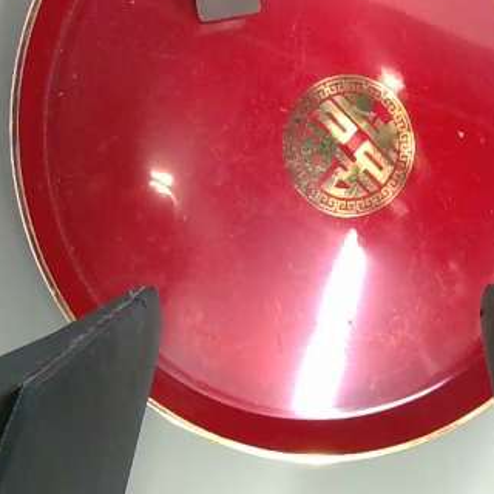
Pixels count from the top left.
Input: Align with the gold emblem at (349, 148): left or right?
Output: right
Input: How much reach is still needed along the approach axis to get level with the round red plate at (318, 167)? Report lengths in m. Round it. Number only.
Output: 0.13
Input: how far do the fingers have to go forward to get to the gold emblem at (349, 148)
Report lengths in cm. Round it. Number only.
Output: 14
